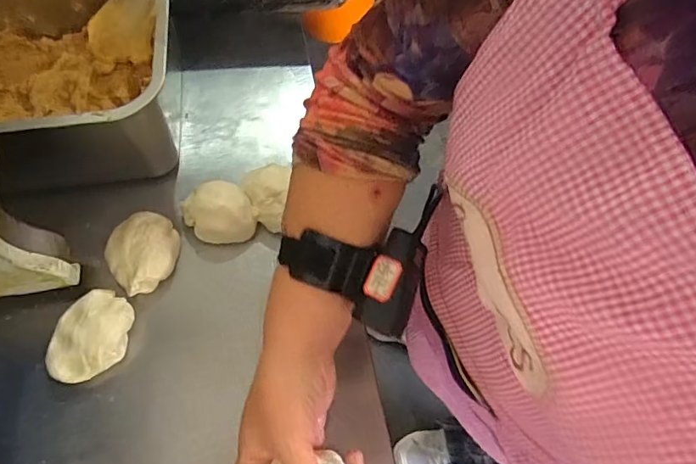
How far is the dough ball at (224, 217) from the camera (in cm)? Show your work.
Endpoints: (181, 212), (255, 212)
Actual span ≈ 7.9 cm
Apparent span = 255 - 181 = 74 px
Focal length ≈ 490 px
Distance = focal length × actual span / apparent span = 490 × 7.9 / 74 = 52.3 cm
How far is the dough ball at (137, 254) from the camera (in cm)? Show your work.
Endpoints: (142, 211), (142, 296)
Actual span ≈ 8.8 cm
Apparent span = 296 - 211 = 85 px
Distance = focal length × actual span / apparent span = 490 × 8.8 / 85 = 50.7 cm
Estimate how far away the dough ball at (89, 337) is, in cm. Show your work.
Endpoints: (89, 291), (89, 381)
Actual span ≈ 8.7 cm
Apparent span = 381 - 291 = 90 px
Distance = focal length × actual span / apparent span = 490 × 8.7 / 90 = 47.4 cm
